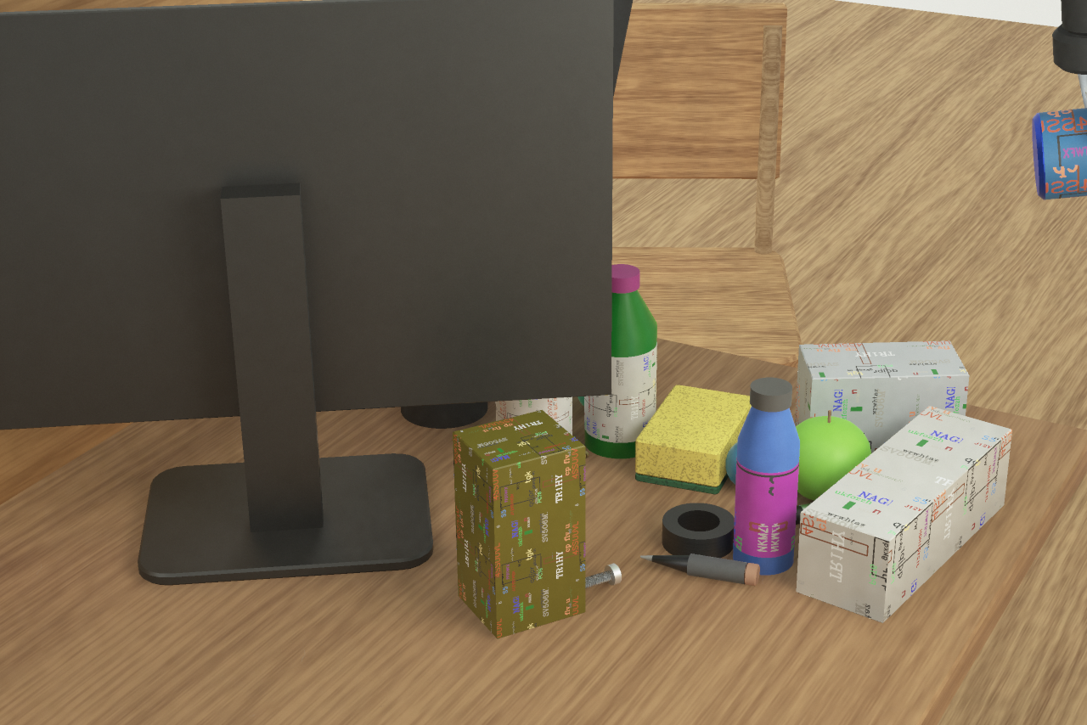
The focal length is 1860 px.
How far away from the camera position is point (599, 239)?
1374mm

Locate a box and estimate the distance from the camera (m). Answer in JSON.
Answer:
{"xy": [902, 513], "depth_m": 1.318}

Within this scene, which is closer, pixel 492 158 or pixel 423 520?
pixel 492 158

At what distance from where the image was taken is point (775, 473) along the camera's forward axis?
4.385ft

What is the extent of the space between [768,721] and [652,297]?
157.6cm

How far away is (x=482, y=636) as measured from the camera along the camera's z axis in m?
1.305

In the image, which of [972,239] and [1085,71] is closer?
[1085,71]

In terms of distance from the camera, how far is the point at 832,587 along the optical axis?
52.32 inches

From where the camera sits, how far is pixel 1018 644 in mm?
2737

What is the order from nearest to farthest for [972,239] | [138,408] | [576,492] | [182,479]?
[576,492], [138,408], [182,479], [972,239]

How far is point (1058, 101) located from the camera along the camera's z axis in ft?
16.721

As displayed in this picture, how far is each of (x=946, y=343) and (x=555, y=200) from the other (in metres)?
0.387

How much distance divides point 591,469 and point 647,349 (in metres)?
0.110

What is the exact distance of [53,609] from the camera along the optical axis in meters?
1.342

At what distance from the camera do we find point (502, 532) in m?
1.266

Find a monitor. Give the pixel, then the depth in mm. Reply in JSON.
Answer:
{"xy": [301, 246], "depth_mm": 1323}

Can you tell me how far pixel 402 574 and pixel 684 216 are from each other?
3.024m

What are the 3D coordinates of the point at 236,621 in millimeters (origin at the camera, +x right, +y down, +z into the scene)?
(-218, 185, 1324)

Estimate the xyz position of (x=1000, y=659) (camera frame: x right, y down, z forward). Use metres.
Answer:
(0.664, 0.431, 2.704)
